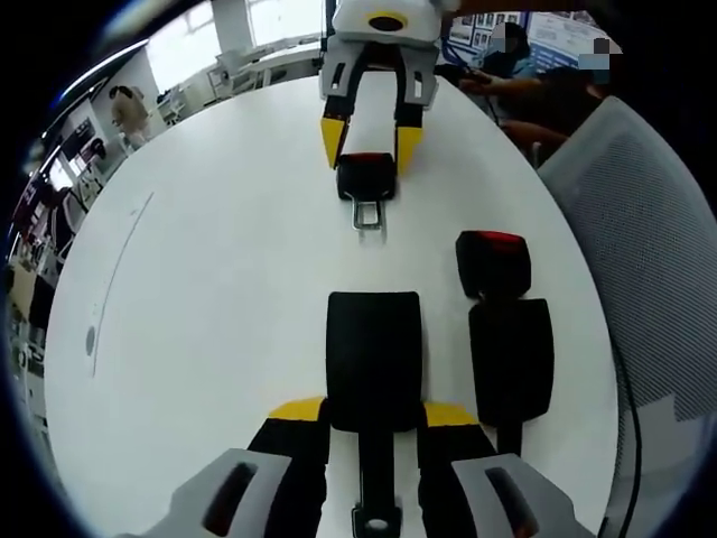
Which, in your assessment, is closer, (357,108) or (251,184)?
(251,184)

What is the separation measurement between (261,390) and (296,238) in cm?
12.0

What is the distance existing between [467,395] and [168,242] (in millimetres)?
318

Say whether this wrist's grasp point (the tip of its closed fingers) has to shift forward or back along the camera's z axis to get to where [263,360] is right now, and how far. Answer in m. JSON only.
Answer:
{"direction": "forward", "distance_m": 0.028}

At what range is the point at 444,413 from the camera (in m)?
0.088

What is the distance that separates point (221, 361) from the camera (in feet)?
0.467

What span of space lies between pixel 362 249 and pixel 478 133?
10.77 inches

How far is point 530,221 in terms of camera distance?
192mm

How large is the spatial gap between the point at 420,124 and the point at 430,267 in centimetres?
12.6

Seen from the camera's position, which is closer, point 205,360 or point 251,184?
point 205,360

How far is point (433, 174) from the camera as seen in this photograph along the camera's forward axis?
0.712 feet

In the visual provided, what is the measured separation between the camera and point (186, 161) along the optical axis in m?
0.269

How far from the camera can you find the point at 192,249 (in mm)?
186

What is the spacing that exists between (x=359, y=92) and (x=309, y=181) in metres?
0.292

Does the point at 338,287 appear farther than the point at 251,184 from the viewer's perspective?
No

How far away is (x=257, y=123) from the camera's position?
0.294 metres

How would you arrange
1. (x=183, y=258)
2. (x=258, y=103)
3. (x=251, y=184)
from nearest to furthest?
1. (x=183, y=258)
2. (x=251, y=184)
3. (x=258, y=103)

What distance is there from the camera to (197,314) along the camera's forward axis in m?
0.158

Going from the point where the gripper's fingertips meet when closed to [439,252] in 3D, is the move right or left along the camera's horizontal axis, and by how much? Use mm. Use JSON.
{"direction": "right", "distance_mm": 52}

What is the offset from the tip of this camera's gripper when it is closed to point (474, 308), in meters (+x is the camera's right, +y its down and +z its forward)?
(0.060, -0.045, 0.014)

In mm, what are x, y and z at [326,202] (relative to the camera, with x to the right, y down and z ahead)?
(-36, -74, 200)

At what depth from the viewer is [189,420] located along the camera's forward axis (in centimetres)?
12.1

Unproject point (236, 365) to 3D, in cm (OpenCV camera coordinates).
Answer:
(-9.2, 5.7, 14.1)

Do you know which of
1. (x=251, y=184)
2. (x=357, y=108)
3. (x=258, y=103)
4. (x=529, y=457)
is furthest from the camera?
(x=258, y=103)

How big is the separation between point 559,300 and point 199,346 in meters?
0.299

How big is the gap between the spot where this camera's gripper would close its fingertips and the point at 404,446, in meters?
0.044

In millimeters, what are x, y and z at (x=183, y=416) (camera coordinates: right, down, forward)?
(-144, 103, 122)
